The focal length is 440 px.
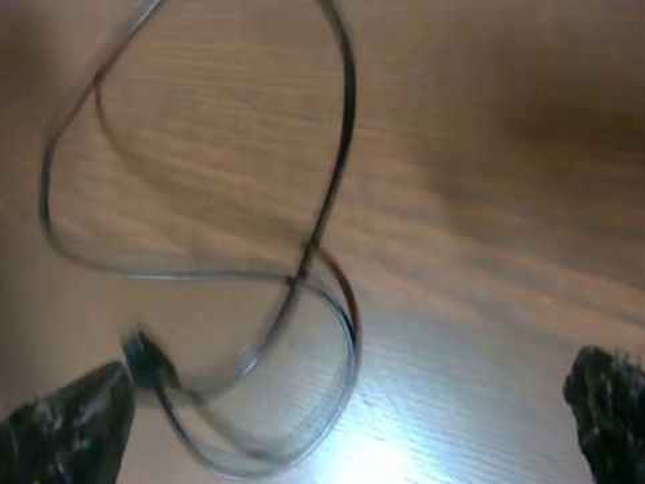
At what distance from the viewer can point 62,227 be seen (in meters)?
0.313

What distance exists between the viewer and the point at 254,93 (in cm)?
26.3

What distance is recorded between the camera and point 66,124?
0.319 m

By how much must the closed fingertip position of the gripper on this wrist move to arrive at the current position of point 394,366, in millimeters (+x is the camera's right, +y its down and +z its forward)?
(34, 29, 127)

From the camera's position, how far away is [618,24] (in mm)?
194

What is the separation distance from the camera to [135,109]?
0.974 ft

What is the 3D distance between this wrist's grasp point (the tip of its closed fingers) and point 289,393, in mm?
157

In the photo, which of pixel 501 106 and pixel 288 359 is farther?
pixel 288 359

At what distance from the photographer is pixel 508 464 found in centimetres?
20.0

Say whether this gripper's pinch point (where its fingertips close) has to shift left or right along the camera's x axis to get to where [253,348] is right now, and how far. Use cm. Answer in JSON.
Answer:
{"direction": "left", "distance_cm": 4.3}

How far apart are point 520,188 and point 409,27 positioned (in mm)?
105

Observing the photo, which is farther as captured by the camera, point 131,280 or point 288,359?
point 131,280

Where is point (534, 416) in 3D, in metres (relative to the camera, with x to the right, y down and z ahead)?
(0.098, 0.080, 0.197)

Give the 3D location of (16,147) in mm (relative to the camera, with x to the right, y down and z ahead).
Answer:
(-232, -72, 337)

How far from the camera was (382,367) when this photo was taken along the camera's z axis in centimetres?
22.4

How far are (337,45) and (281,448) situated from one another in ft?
0.747

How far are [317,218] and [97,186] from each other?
166 millimetres

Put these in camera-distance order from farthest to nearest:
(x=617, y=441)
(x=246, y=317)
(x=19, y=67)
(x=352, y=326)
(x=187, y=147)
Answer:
(x=19, y=67), (x=187, y=147), (x=246, y=317), (x=352, y=326), (x=617, y=441)

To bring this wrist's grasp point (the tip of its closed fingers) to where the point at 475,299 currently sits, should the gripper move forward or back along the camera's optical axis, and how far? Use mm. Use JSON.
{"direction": "forward", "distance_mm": 115}

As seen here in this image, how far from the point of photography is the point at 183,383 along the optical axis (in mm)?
268

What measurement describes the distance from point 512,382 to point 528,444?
2.8cm

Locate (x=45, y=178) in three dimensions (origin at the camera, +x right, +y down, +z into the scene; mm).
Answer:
(-202, -47, 323)

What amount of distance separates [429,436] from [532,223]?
0.378 ft

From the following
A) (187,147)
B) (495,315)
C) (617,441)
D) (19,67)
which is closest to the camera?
(617,441)

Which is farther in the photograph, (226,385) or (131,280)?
(131,280)

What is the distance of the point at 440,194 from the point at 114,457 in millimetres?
178

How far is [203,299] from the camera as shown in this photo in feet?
0.875
